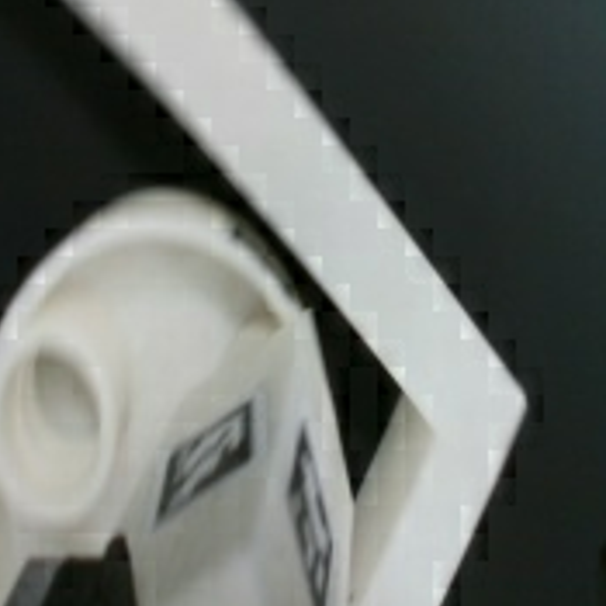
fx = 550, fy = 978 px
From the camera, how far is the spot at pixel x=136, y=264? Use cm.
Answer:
16.0 cm
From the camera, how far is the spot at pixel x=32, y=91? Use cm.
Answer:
16.1 cm
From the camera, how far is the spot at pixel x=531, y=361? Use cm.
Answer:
18.7 cm
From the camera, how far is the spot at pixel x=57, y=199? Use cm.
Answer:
16.6 cm
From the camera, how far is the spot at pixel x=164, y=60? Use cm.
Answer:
13.6 cm
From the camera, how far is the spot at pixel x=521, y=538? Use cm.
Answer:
19.5 cm
